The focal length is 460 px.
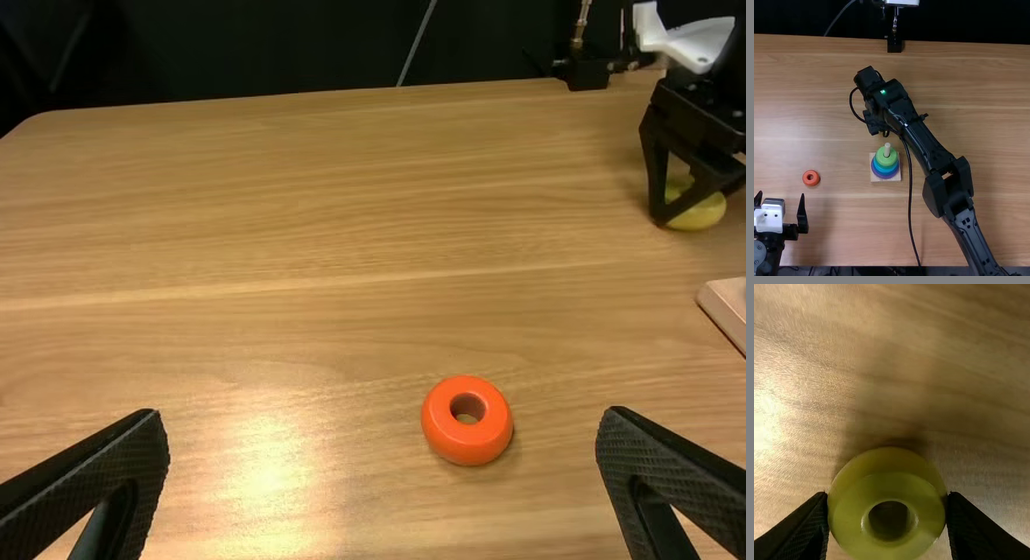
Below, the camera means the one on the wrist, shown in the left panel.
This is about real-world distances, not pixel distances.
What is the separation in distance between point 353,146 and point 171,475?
1.117 ft

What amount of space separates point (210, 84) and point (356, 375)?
1.760 feet

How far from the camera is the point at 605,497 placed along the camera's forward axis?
0.657ft

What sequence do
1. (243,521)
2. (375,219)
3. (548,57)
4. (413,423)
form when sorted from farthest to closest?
(548,57) > (375,219) > (413,423) > (243,521)

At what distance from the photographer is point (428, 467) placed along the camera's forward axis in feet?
0.70

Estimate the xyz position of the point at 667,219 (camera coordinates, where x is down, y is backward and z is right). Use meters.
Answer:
(-0.043, -0.330, 0.212)

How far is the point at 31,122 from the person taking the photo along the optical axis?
1.783 ft

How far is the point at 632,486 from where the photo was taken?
7.1 centimetres

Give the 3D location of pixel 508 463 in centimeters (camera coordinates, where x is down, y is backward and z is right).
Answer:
(8.8, -21.4, 6.2)

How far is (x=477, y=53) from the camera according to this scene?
0.63 m

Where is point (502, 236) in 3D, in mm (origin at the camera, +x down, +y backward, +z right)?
(-31, -342, 93)

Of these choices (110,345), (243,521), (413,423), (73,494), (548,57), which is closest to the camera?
(73,494)

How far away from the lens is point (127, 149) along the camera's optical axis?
18.79 inches

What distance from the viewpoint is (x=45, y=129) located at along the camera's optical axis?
52.5 cm

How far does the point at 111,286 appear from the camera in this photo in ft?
1.05

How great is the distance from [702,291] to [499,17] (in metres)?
0.49

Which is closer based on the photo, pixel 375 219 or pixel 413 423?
pixel 413 423

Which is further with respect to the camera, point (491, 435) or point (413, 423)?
point (413, 423)

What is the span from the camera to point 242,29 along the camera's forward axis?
587 millimetres

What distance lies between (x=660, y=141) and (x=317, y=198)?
10.06 inches

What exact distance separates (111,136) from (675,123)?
1.753 ft

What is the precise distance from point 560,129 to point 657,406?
324 millimetres
